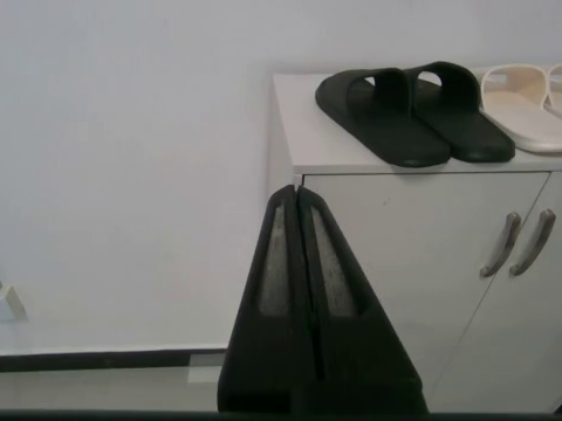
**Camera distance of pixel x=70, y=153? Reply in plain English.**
Pixel x=70, y=153 has a depth from the camera of 19.7 inches.

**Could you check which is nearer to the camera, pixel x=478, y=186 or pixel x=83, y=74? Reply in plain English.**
Between pixel x=83, y=74 and pixel x=478, y=186, the nearer to the camera turns out to be pixel x=478, y=186.

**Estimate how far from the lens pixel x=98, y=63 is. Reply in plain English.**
The depth of pixel x=98, y=63 is 17.5 inches.

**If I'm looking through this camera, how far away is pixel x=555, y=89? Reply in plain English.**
Pixel x=555, y=89 lies at roughly 15.9 inches from the camera.

